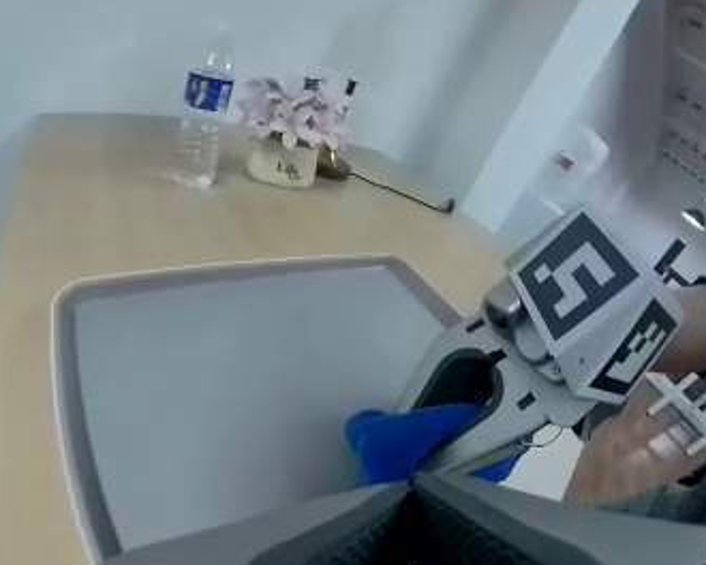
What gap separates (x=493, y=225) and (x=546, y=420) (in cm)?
162.3

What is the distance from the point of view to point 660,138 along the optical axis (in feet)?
10.524

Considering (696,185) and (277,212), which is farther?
(696,185)

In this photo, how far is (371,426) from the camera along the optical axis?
173mm

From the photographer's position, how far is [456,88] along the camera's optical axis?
1.163 metres

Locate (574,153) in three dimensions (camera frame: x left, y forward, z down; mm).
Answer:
(-1199, 1495, -762)

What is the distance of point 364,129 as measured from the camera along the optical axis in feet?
3.526

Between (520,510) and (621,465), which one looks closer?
(520,510)

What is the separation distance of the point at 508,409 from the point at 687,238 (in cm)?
541.8

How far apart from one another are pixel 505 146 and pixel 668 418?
9.375 feet

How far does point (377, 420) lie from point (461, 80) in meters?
1.375

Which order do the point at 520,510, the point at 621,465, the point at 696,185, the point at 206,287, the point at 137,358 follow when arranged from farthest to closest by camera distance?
1. the point at 696,185
2. the point at 621,465
3. the point at 206,287
4. the point at 137,358
5. the point at 520,510

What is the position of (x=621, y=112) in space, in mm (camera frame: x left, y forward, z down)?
(-2445, 2264, -1716)

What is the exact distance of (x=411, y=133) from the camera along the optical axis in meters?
1.206

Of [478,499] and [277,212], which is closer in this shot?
[478,499]

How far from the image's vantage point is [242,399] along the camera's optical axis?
22.2cm

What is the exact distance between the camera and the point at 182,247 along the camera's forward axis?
35.6 cm

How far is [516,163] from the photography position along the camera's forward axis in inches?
52.34

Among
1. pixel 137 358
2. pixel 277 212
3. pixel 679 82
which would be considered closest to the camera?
pixel 137 358

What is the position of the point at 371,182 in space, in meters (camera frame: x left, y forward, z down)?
(-0.042, 0.802, -0.250)

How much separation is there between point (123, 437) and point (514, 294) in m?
0.249

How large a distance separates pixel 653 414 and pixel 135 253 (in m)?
3.291

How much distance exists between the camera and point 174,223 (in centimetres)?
38.6
